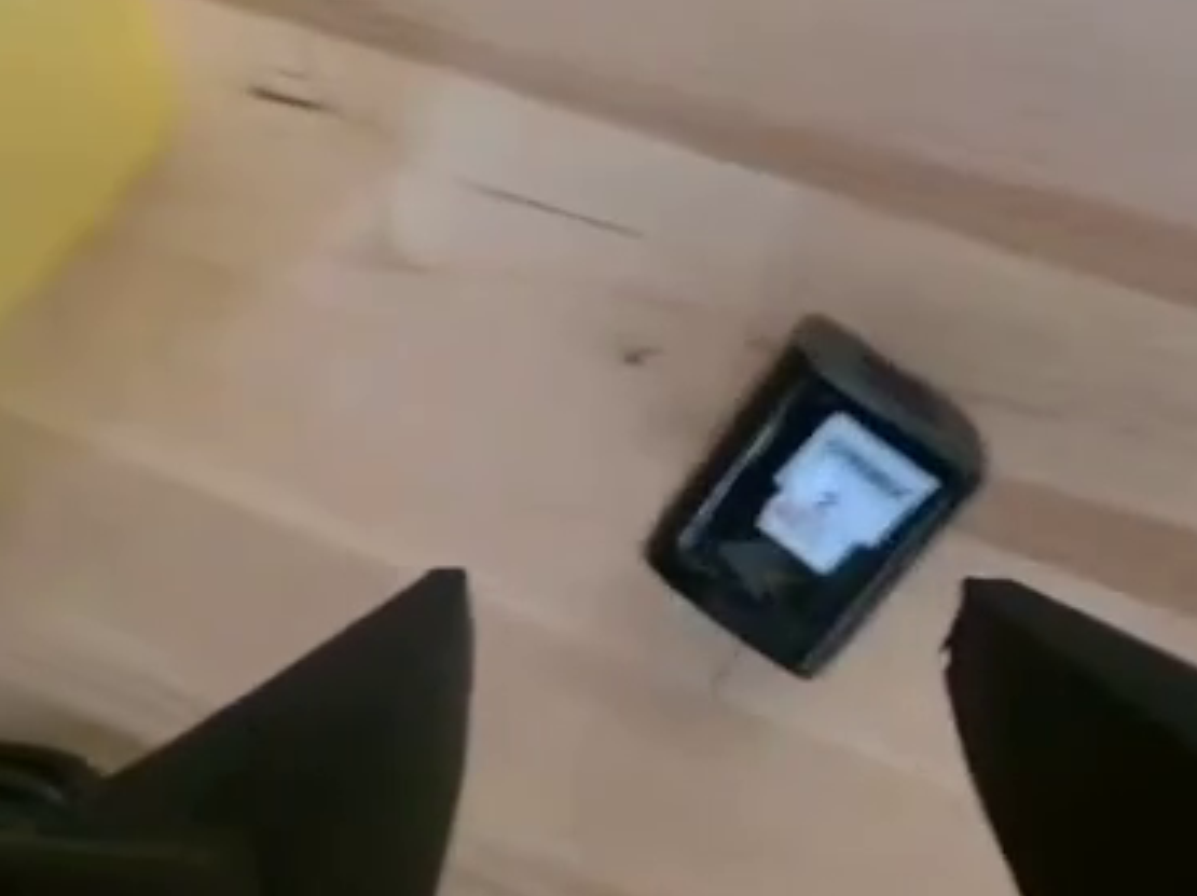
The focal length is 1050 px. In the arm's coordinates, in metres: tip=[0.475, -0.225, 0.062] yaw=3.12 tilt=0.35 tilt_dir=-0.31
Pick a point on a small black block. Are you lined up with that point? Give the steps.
Small black block: at (816, 499)
Spot straight below the gripper: (811, 467)
Offset right in the image ≈ 0.001 m
Offset up in the image ≈ -0.005 m
Image right, in the arm's axes = (cos(yaw), sin(yaw)) = (cos(3.12), sin(3.12)) = (-1.000, 0.022)
Image up, in the arm's axes = (-sin(yaw), cos(yaw)) = (-0.022, -1.000)
Move = offset right × image right + offset up × image up = 0.001 × (-1.000, 0.022) + (-0.005) × (-0.022, -1.000) = (-0.001, 0.005) m
Target = tip + move = (0.475, -0.225) + (-0.001, 0.005) = (0.474, -0.220) m
Length of the move = √((-0.001)² + 0.005²) = 0.005 m
Lined up (within 0.02 m)? 0.005 < 0.02, so yes
